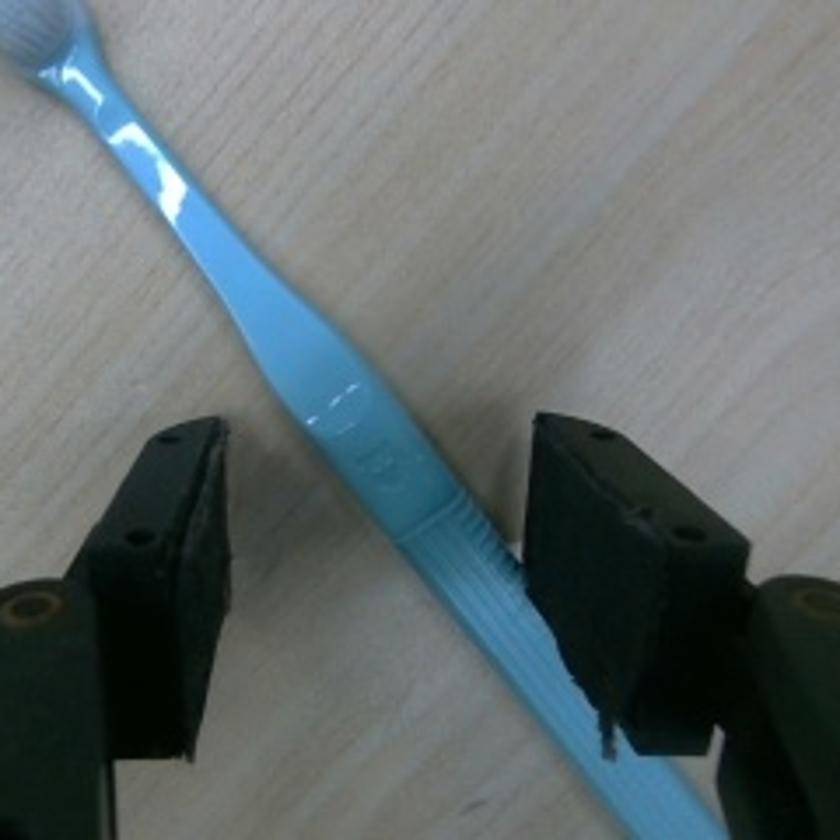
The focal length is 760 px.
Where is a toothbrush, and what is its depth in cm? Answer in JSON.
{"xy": [341, 404], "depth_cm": 10.8}
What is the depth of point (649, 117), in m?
0.104
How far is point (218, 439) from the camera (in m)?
0.096
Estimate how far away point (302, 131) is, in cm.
10.2
